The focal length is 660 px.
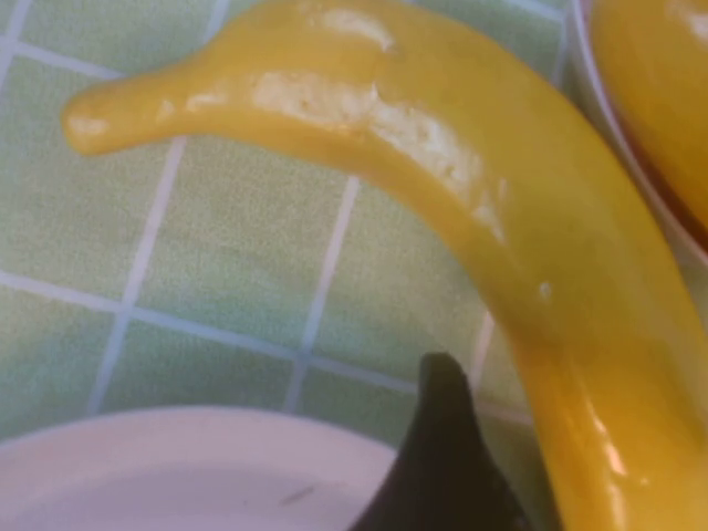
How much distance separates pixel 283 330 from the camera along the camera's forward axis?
15.2 cm

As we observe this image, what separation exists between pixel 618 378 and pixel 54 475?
4.43 inches

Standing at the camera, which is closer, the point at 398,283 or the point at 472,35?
the point at 472,35

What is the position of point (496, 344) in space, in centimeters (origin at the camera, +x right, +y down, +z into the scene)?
(3.6, 1.7, 16.0)

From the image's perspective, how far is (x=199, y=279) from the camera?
149mm

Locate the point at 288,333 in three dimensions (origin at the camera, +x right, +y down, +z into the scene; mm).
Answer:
(-13, 14, 152)

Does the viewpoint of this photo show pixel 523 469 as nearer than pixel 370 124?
No

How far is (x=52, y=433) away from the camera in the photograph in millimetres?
134

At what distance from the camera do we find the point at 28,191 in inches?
5.67

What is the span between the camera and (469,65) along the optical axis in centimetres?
12.7

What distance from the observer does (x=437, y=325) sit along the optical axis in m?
0.16

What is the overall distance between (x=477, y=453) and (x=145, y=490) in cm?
8.4

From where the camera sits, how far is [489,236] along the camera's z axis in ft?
0.43

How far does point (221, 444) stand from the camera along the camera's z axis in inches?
5.49

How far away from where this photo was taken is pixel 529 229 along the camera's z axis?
127mm

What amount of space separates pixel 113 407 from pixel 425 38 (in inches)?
3.96

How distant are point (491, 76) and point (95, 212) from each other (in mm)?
88

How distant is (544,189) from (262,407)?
77 mm

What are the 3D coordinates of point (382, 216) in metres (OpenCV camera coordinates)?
(0.009, -0.013, 0.156)

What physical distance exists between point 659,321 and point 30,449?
126 millimetres
